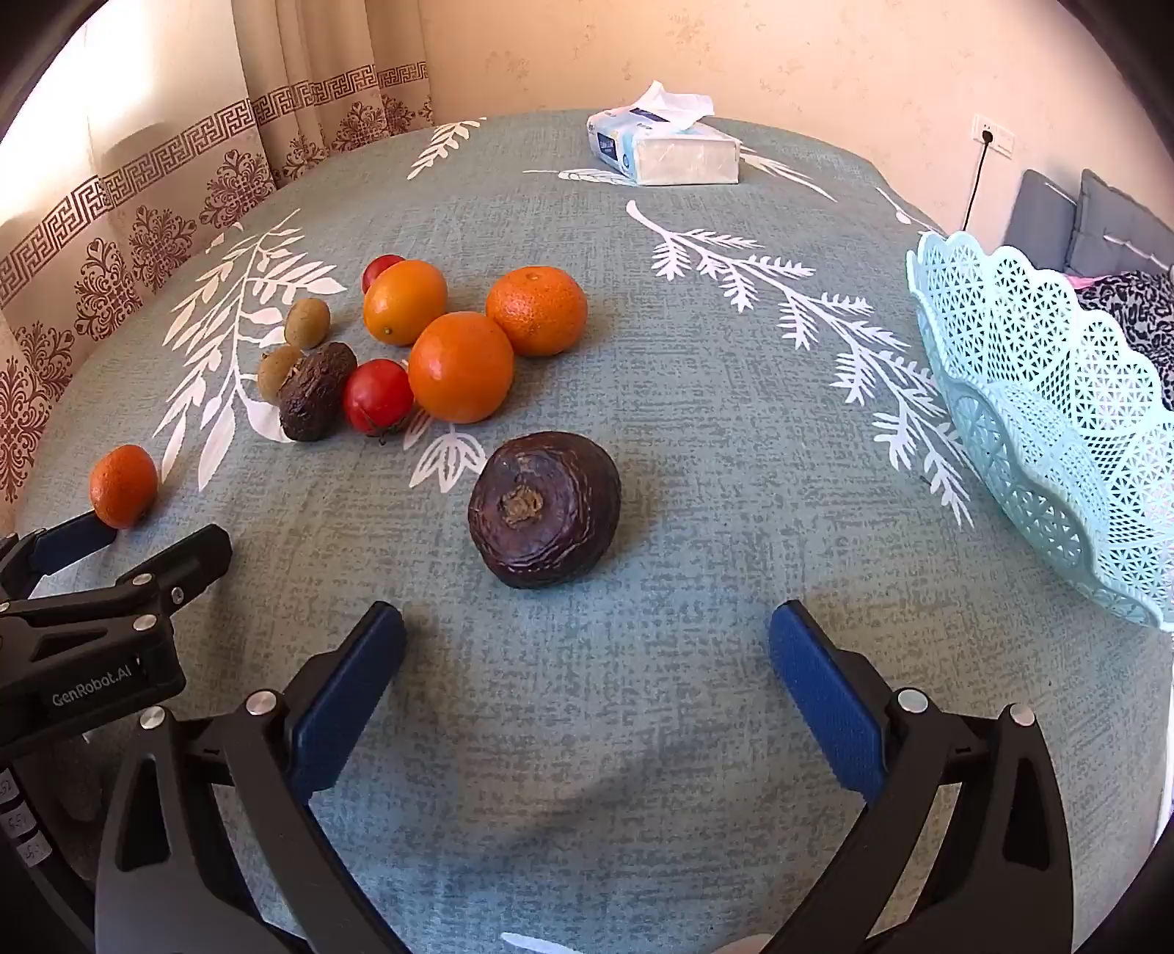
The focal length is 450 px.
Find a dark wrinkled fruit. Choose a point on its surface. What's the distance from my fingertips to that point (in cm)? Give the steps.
Where the fingertips would meet: pixel (585, 606), depth ≈ 12.9 cm
Dark wrinkled fruit: pixel (545, 508), depth ≈ 10.7 cm
Ahead = object depth - fingertip depth = 10.7 - 12.9 = -2.2 cm
Right of the fingertips ≈ -1.0 cm
Down from the fingertips ≈ -3.0 cm
Straight-line distance = sqrt(ahead^2 + right^2 + down^2) = sqrt((-2.2)^2 + (-1.0)^2 + (-3.0)^2) = 3.9 cm
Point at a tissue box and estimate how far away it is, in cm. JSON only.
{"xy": [665, 147], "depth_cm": 26.3}
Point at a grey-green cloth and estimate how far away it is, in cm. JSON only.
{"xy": [661, 412], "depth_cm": 15.2}
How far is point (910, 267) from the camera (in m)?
0.122
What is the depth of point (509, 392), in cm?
16.2
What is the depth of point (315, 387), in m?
0.139
